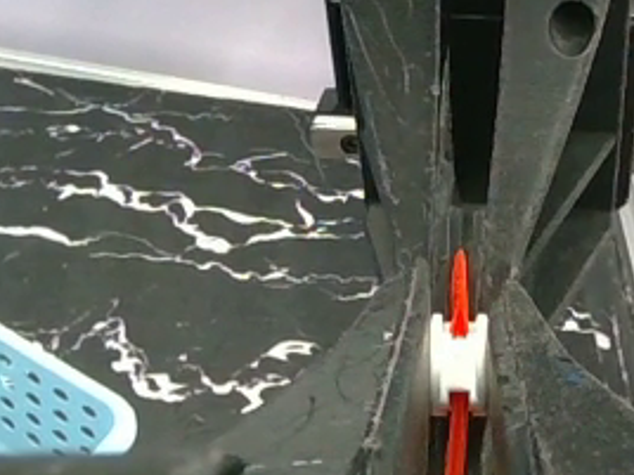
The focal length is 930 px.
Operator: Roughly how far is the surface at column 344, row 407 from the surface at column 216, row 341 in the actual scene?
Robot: 44.9 cm.
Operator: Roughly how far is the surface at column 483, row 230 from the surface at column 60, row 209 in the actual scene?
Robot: 46.4 cm.
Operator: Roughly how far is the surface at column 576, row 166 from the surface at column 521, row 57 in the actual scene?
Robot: 2.7 cm.
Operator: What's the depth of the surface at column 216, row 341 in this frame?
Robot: 53.7 cm.
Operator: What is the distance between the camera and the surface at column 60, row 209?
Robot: 58.5 cm.
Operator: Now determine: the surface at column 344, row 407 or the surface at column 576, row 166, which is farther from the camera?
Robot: The surface at column 576, row 166.
